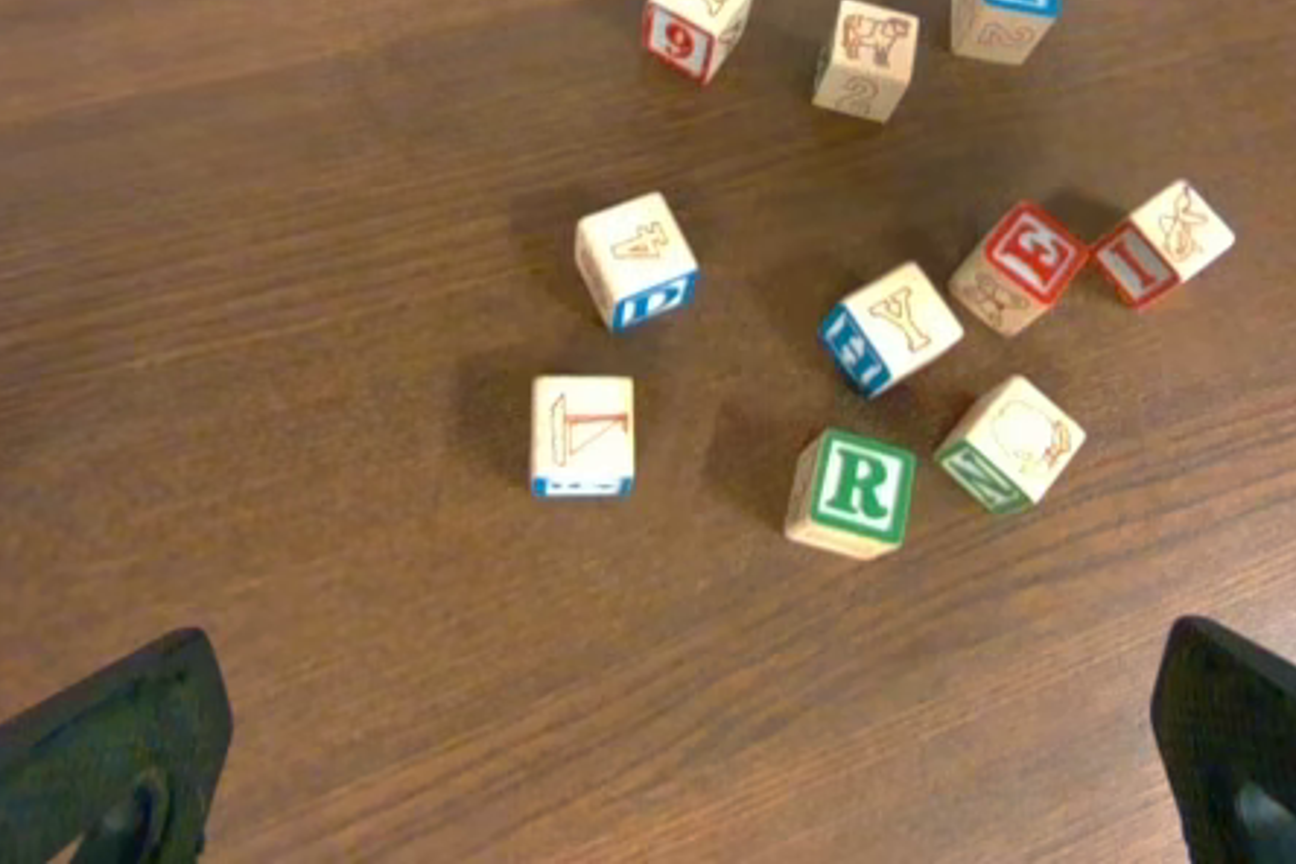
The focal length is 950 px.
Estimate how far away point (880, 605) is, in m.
0.306
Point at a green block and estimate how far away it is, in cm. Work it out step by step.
Pixel: (990, 486)
Opposite edges: (948, 447), (1014, 509)
Size in the image = sqrt((1014 - 948)^2 + (509 - 447)^2) = 91 px
Actual size ≈ 2.9 cm
Distance from the camera = focal length * actual size / size in the image = 950 * 2.9 / 91 = 30.3 cm
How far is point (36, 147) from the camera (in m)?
0.321
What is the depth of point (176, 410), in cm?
29.7
